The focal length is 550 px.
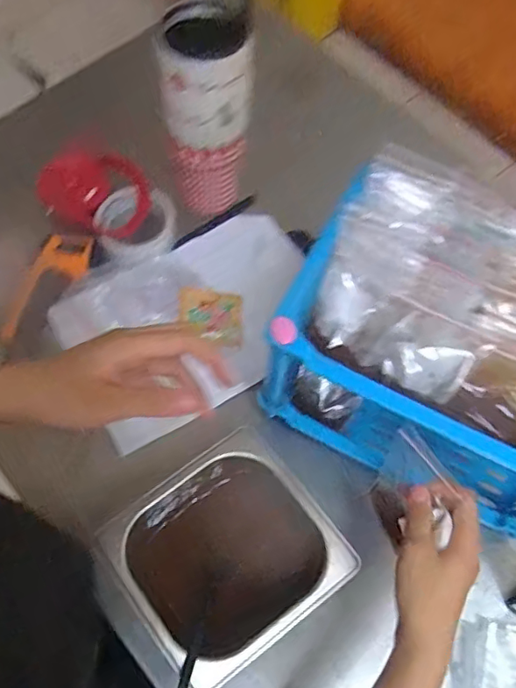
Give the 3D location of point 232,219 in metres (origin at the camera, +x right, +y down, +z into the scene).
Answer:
(-0.036, -0.150, 0.721)

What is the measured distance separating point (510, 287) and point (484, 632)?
32.6 centimetres

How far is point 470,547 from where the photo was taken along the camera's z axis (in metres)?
0.401

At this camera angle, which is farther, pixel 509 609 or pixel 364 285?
pixel 509 609

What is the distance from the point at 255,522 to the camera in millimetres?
509

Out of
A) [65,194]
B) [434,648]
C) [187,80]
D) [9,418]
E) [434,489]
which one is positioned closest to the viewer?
[9,418]

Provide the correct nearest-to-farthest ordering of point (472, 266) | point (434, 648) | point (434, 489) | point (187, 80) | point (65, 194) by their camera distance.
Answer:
1. point (434, 648)
2. point (434, 489)
3. point (472, 266)
4. point (187, 80)
5. point (65, 194)

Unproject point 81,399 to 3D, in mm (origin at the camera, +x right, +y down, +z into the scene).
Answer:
(-107, 35, 321)

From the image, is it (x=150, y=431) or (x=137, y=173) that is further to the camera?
(x=137, y=173)

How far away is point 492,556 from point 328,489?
20.2cm

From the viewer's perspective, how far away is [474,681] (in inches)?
19.47

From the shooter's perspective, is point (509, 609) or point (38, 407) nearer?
point (38, 407)

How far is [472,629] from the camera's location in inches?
20.48

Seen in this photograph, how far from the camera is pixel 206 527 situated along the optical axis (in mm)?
509

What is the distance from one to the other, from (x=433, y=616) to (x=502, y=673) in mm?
203

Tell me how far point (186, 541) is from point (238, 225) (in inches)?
15.64

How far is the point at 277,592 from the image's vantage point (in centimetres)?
47.9

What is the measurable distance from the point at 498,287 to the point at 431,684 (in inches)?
12.41

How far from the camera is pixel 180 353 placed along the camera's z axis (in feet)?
1.120

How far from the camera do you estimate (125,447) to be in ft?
1.905

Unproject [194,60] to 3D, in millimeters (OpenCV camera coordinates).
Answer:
(-62, -254, 545)

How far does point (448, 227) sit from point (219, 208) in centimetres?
33.6

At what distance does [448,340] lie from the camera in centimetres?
45.2
